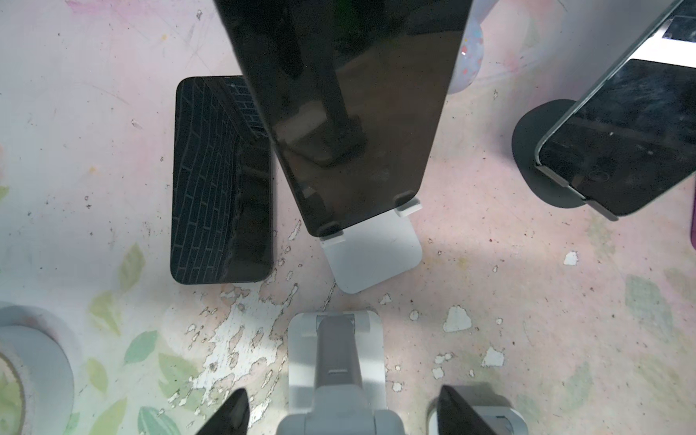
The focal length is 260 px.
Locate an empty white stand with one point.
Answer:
(336, 355)

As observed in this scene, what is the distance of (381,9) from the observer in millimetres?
77

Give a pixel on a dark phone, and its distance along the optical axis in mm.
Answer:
(349,109), 98 mm

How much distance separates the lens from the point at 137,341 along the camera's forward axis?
177mm

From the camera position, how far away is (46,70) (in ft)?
0.716

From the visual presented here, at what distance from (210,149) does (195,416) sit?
178 mm

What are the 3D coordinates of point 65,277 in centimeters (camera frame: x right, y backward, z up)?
(-20.5, -18.4, -4.0)

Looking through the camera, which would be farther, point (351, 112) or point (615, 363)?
point (615, 363)

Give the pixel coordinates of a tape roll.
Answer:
[22,377]

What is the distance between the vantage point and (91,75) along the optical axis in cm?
21.9

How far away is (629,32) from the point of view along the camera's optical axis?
0.253 m

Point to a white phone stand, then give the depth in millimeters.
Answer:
(374,257), 190 millimeters

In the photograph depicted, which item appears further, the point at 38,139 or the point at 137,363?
the point at 38,139

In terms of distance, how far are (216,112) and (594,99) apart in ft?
0.804

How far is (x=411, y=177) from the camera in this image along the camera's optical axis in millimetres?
148

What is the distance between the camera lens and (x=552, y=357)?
0.189 metres

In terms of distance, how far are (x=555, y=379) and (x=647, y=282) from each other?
0.102 meters

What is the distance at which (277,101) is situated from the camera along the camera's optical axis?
0.282 feet

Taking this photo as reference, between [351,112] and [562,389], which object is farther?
[562,389]

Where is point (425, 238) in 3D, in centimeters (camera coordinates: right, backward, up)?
(5.9, -20.4, -1.6)

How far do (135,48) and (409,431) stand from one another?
0.347 meters
